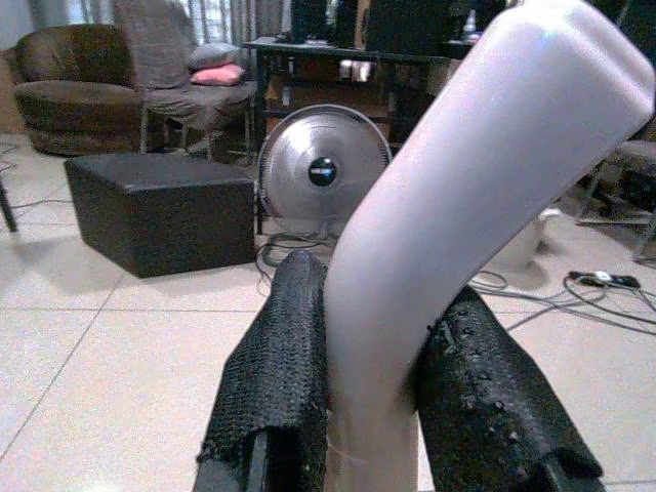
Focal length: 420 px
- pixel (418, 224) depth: 0.06m.
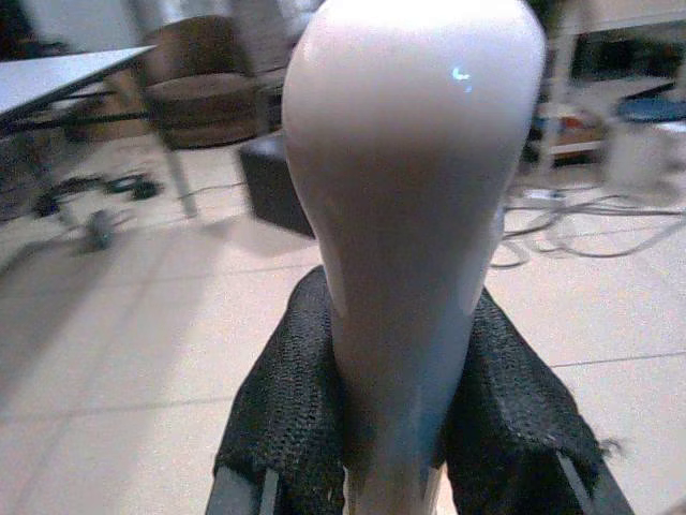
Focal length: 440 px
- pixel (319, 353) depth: 0.06m.
